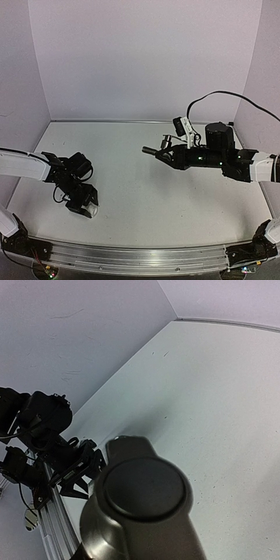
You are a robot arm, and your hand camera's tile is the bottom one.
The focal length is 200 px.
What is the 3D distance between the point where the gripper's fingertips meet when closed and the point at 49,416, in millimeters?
214

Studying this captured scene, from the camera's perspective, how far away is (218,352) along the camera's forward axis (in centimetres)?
49.5

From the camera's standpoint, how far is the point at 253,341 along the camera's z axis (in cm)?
44.6

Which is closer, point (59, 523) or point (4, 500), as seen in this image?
point (59, 523)

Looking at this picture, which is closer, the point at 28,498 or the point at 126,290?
the point at 28,498

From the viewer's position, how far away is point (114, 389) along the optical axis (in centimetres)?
65.1

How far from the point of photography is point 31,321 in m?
0.514

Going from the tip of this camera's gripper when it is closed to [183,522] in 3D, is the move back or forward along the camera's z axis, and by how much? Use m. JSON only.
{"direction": "back", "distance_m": 0.044}

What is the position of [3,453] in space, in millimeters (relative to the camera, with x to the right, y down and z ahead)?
(-357, 90, 440)

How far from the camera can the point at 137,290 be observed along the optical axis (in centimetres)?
65.3

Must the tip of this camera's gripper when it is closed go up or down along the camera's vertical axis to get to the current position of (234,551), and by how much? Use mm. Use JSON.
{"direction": "down", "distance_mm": 135}

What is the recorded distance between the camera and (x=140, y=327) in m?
0.717

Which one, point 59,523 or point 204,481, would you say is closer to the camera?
point 204,481

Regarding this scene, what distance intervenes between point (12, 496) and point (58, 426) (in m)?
0.544

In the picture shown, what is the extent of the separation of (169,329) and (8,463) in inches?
28.02

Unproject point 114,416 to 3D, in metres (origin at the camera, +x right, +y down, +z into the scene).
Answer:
(-0.073, -0.009, 0.562)

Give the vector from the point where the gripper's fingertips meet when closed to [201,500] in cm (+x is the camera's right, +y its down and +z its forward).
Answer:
(10.4, 8.0, 20.7)

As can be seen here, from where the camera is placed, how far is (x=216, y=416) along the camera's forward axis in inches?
15.15

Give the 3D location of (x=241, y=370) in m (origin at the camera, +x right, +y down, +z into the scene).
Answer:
(0.235, -0.113, 0.415)

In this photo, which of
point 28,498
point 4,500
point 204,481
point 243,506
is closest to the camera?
point 243,506

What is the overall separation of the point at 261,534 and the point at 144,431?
32.4cm

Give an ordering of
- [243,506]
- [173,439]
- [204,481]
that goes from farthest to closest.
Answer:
[173,439] > [204,481] > [243,506]

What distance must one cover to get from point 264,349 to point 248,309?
18.3 centimetres

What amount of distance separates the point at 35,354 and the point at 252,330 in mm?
664

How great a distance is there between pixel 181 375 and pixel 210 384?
9.7cm

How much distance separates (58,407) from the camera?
0.274 m

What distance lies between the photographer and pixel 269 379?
1.178ft
